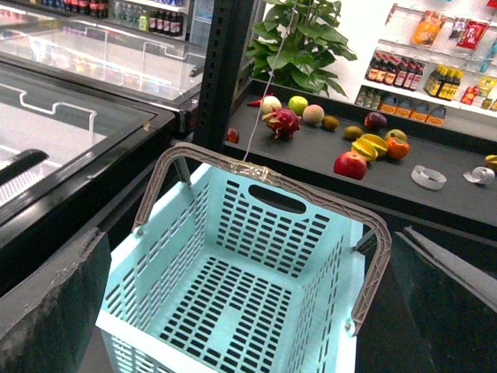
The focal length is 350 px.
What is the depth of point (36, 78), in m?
0.985
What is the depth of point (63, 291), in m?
0.074
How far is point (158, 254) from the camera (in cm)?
50.4
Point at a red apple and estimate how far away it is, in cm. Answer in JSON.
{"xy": [350, 164], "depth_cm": 106.7}
